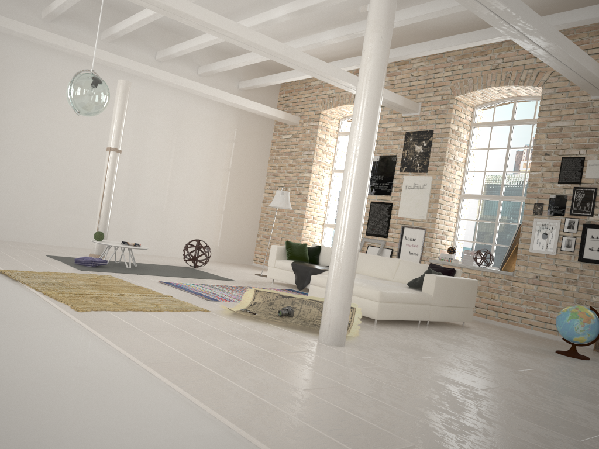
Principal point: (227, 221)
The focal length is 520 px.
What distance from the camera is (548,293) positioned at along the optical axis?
7.56m

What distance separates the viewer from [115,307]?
477 centimetres

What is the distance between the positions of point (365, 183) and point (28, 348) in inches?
119

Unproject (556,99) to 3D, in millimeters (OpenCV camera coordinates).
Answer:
(4922, -1837, 7802)

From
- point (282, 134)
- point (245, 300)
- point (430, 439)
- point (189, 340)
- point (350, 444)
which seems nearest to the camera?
point (350, 444)

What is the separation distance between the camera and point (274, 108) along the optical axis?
12951 millimetres

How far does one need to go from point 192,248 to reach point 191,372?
8760 millimetres

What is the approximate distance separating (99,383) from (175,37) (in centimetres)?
970

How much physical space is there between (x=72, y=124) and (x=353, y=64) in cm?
539

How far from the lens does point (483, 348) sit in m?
5.66

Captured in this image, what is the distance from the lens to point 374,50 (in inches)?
180

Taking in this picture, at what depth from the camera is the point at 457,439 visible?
2.69 metres

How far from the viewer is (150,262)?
965 cm

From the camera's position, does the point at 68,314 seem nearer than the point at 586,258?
Yes

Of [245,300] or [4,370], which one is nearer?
[4,370]

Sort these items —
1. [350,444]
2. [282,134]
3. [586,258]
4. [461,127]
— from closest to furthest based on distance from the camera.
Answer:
[350,444] < [586,258] < [461,127] < [282,134]

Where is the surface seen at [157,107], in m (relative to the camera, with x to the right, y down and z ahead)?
(-1.50, -2.42, 11.06)

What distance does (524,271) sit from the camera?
7863 millimetres

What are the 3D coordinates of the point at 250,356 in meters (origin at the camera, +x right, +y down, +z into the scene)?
(0.17, 0.97, 3.76)

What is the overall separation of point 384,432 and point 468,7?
15.0 feet

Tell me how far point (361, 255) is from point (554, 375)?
4105 millimetres

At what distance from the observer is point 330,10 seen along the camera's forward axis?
888cm

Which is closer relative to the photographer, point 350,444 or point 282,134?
point 350,444
